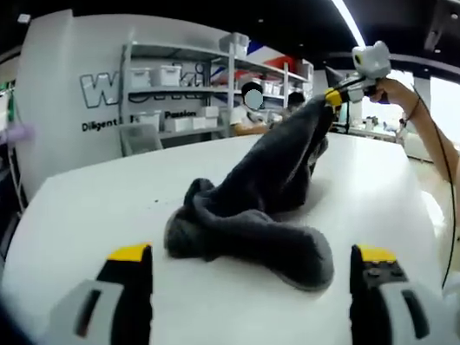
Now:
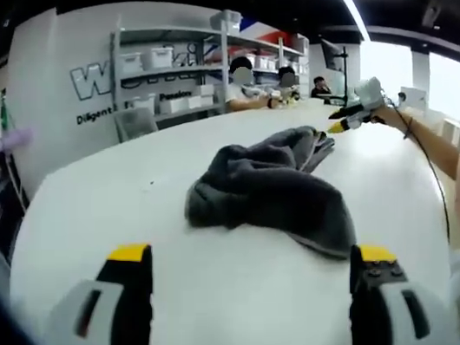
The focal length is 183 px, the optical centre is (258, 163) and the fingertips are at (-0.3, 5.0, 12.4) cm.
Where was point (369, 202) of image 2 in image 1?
[363, 227]
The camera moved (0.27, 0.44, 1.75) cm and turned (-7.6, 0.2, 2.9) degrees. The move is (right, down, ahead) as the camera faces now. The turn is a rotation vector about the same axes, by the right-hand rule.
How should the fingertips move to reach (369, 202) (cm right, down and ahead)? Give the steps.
In image 1: (363, 227)
Lens distortion: too large to triangulate
Depth ~ 28.5 cm
Right of the camera ~ 20.3 cm
Down from the camera ~ 7.1 cm
From the fingertips = (right, down, depth) - fingertips = (20.3, 7.1, 28.5) - (-0.3, 5.0, 12.4) = (20.6, 2.1, 16.1) cm
Between the fingers? no
